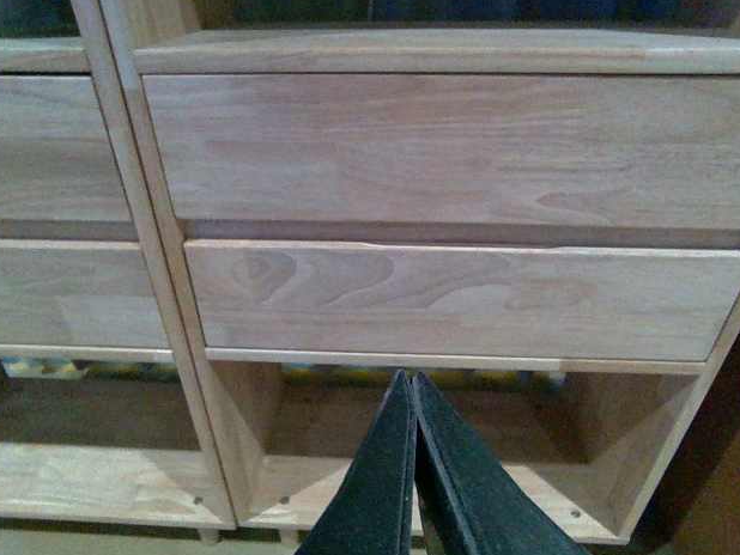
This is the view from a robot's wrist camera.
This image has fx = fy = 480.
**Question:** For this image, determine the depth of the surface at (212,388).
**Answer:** approx. 57.2 centimeters

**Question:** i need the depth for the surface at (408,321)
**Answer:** approx. 50.0 centimeters

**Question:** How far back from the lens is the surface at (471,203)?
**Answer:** approx. 42.6 centimeters

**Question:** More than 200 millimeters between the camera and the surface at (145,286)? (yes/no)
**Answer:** yes

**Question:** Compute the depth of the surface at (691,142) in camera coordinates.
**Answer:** approx. 38.7 centimeters

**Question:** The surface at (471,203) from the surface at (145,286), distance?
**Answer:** approx. 34.2 centimeters

